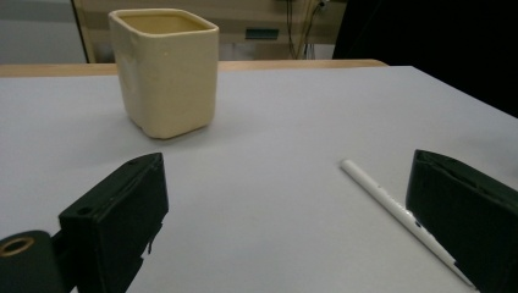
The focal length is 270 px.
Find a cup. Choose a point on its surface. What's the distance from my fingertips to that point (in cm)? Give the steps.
Where the fingertips would meet: pixel (281, 164), depth ≈ 11.4 cm
Cup: pixel (164, 39), depth ≈ 21.5 cm
Ahead = object depth − fingertip depth = 21.5 − 11.4 = 10.1 cm
Right of the fingertips ≈ -8.7 cm
Down from the fingertips ≈ -9.5 cm
Distance = √(ahead² + right² + down²) = √(10.1² + (-8.7)² + (-9.5)²) = 16.4 cm
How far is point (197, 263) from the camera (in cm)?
18.4
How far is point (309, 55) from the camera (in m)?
1.81
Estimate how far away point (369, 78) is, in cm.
52.9
